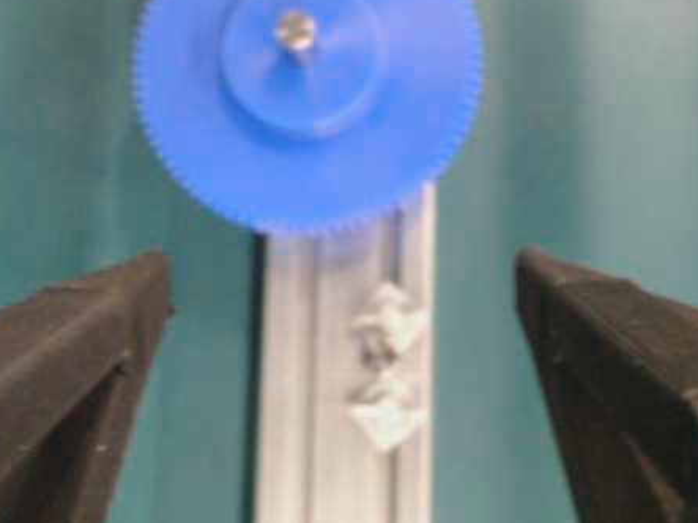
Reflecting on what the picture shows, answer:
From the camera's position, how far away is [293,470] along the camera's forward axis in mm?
352

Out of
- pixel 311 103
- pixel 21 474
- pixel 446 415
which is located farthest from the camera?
pixel 446 415

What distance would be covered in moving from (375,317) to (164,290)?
0.623 feet

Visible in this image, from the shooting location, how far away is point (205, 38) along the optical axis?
352 millimetres

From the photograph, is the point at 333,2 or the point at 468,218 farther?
the point at 468,218

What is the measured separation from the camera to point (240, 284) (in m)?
0.391

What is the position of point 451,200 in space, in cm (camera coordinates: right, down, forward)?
(4.0, -2.4, 39.0)

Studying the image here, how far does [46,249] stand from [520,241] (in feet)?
0.612

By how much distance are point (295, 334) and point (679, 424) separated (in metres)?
0.268

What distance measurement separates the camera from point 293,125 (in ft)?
1.102

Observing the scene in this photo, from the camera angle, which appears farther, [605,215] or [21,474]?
[605,215]

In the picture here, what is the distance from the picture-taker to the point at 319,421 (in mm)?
354

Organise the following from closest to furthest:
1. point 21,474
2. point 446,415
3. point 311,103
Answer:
point 21,474
point 311,103
point 446,415

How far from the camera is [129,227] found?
1.307 feet

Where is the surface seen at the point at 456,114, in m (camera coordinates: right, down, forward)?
(0.037, -0.051, 0.344)

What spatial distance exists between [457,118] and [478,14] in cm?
7.8

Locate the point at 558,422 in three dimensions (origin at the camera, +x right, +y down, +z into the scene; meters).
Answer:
(0.030, 0.023, 0.142)

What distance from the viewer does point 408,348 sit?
352mm

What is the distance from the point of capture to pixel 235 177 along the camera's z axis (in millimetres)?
345

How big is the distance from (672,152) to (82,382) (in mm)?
308

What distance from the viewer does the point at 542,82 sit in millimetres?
395

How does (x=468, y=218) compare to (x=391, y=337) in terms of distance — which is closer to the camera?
(x=391, y=337)

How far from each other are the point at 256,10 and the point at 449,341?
0.462ft
